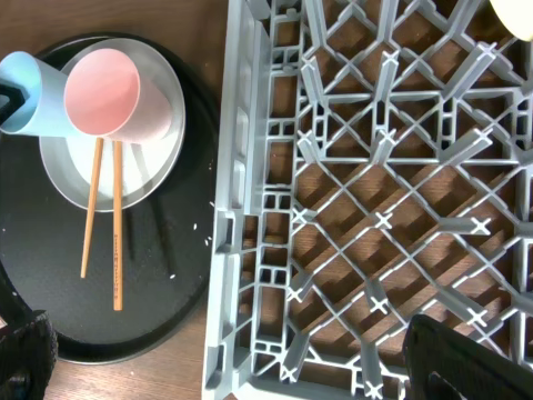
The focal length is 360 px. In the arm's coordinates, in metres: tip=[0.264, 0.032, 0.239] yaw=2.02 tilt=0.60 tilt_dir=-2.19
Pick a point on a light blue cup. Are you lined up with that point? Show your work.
Light blue cup: at (39, 120)
Where the gripper would land, going straight down: (309, 261)
Error right in the image ≈ -0.237 m
Error up in the image ≈ 0.130 m
Image right, in the arm's axes = (cos(yaw), sin(yaw)) = (cos(2.02), sin(2.02)) = (-0.434, 0.901)
Image up, in the arm's axes = (-sin(yaw), cos(yaw)) = (-0.901, -0.434)
Move = error right · image right + error up · image up = -0.237 · (-0.434, 0.901) + 0.130 · (-0.901, -0.434) = (-0.014, -0.270) m
Goal = tip + move = (0.264, 0.032) + (-0.014, -0.270) = (0.250, -0.238) m
Length of the move = √((-0.014)² + (-0.270)²) = 0.270 m
Lined up (within 0.02 m)? 0.270 ≥ 0.02, so no
